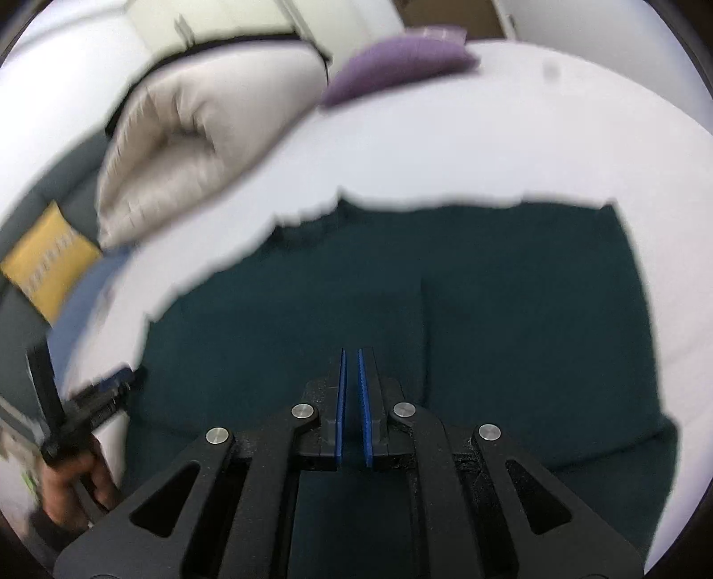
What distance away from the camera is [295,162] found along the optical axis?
1.500ft

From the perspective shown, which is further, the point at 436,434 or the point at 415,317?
the point at 415,317

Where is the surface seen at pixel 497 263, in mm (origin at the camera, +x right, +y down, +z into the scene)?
(91, -17, 157)

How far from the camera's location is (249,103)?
1.482 ft

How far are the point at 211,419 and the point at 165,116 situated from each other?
62.2cm

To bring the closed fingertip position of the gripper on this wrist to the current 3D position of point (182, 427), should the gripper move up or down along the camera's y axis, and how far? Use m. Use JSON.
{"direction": "down", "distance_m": 0.088}

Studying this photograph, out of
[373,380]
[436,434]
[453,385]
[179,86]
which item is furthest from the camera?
[179,86]

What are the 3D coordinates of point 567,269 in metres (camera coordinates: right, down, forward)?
(0.130, -0.012, 0.129)

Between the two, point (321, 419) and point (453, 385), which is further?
point (453, 385)

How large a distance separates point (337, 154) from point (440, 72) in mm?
381

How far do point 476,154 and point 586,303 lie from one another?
0.21 m

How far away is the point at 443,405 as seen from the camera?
123 millimetres

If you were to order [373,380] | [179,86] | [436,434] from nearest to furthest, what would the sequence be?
[436,434] → [373,380] → [179,86]

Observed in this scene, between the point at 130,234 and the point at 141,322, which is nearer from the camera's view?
the point at 141,322

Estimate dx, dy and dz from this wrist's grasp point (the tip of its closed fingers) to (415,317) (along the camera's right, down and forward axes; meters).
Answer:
(0.036, -0.020, 0.032)

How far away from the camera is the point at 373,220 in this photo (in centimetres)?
23.7

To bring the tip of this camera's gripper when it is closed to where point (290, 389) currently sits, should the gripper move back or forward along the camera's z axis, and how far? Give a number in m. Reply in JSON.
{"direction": "forward", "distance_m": 0.042}

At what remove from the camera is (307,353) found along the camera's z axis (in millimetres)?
183

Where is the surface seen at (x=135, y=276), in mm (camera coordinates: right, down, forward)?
(-608, -37, 597)

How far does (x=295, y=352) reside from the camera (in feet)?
0.62

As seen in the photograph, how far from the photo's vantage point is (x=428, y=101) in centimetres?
39.9

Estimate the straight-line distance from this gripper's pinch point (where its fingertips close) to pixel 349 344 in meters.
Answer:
0.04

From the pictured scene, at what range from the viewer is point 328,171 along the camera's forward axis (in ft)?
1.21

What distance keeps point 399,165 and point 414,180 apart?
0.149 feet

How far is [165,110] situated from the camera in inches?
15.65

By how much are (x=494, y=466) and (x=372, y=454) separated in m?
0.03

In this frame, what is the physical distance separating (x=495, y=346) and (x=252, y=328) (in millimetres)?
185
